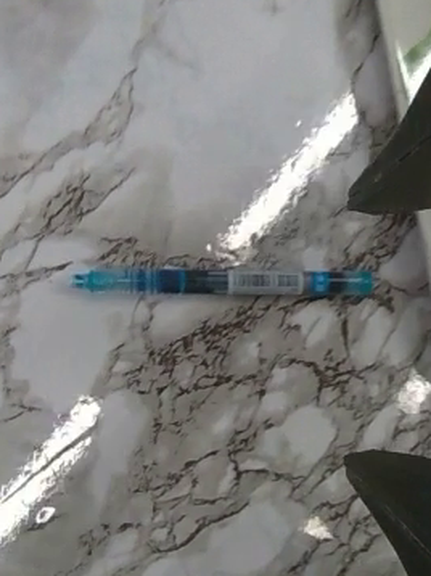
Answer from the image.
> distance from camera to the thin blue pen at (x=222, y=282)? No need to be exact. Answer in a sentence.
In camera coordinates, the thin blue pen at (x=222, y=282) has a depth of 24 cm.
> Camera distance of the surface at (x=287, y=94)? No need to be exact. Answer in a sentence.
From the lens, the surface at (x=287, y=94) is about 27 cm away.
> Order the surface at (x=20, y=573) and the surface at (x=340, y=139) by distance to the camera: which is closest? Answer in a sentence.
Comparing how far the surface at (x=20, y=573) and the surface at (x=340, y=139) are from the camera, the nearer is the surface at (x=20, y=573).
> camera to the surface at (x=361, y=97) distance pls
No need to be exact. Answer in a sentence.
Relative to the camera, the surface at (x=361, y=97) sits at a depth of 27 cm.
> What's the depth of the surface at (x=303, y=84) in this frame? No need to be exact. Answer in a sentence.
Judging by eye, the surface at (x=303, y=84) is 27 cm from the camera.
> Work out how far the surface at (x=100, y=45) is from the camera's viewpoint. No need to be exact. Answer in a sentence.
The distance between the lens and the surface at (x=100, y=45) is 26 cm.
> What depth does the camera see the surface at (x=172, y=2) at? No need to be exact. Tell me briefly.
The surface at (x=172, y=2) is at a depth of 26 cm.
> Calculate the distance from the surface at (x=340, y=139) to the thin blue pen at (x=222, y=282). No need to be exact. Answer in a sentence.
The surface at (x=340, y=139) and the thin blue pen at (x=222, y=282) are 8 cm apart.
